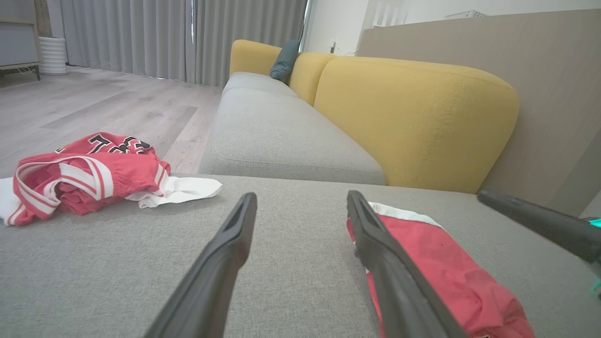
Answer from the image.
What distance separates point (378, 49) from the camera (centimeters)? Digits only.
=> 149.0
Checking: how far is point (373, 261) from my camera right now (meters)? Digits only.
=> 0.079
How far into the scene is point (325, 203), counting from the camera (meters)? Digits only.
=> 0.394
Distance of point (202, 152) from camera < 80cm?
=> no
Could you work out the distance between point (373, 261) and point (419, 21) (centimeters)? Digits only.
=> 194.8
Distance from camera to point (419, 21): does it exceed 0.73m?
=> yes
